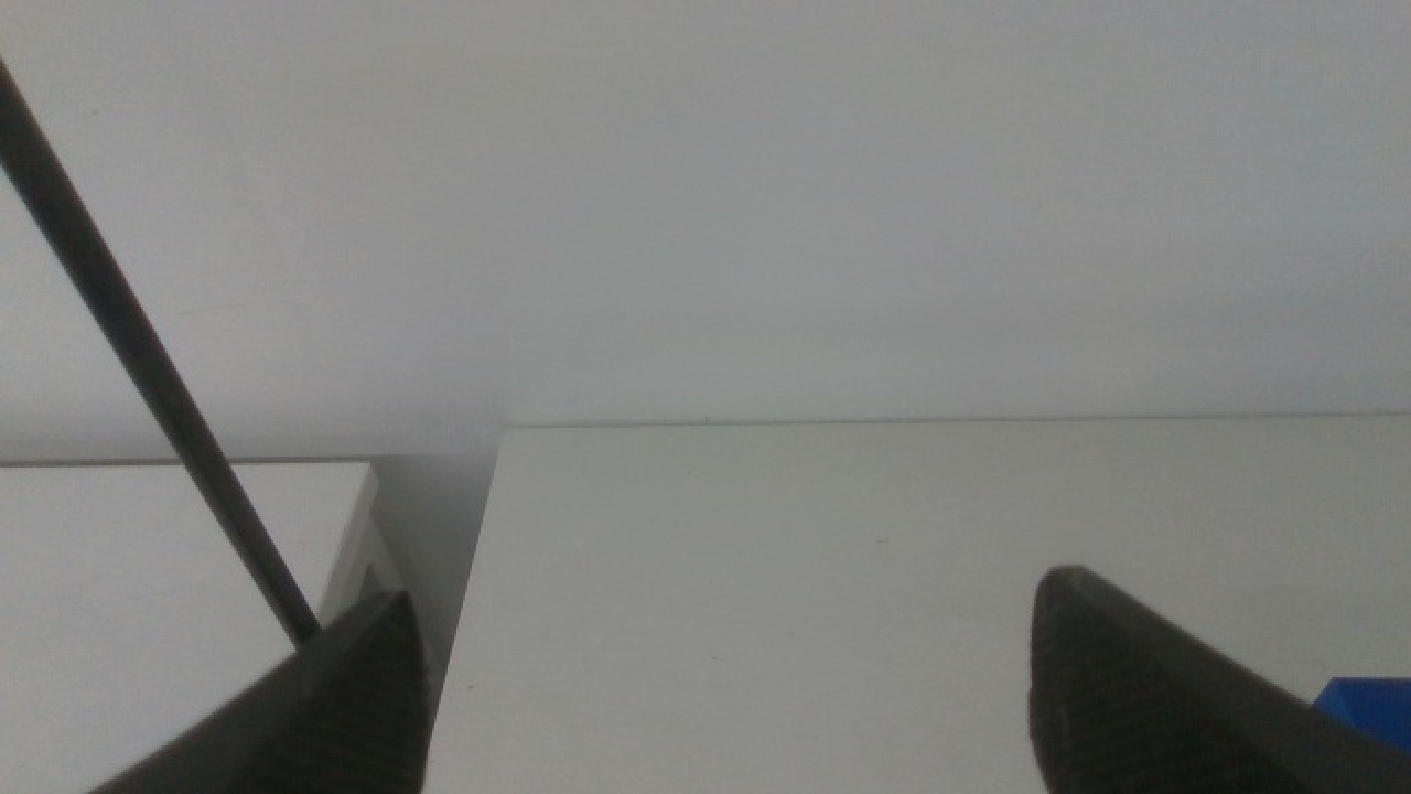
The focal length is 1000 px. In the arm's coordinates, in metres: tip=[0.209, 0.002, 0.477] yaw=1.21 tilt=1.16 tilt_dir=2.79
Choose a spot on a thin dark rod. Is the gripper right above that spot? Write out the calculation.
Thin dark rod: at (31, 164)
Where the gripper would land: below the image
Error right in the image ≈ -0.225 m
Error up in the image ≈ 0.229 m
Image right, in the arm's axes = (cos(yaw), sin(yaw)) = (cos(1.21), sin(1.21)) = (0.353, 0.936)
Image up, in the arm's axes = (-sin(yaw), cos(yaw)) = (-0.936, 0.353)
Move = error right × image right + error up × image up = -0.225 × (0.353, 0.936) + 0.229 × (-0.936, 0.353) = (-0.294, -0.130) m
Target = tip + move = (0.209, 0.002) + (-0.294, -0.130) = (-0.085, -0.128) m
Distance to move = √((-0.294)² + (-0.130)²) = 0.321 m
Lined up (within 0.02 m)? 0.321 ≥ 0.02, so no
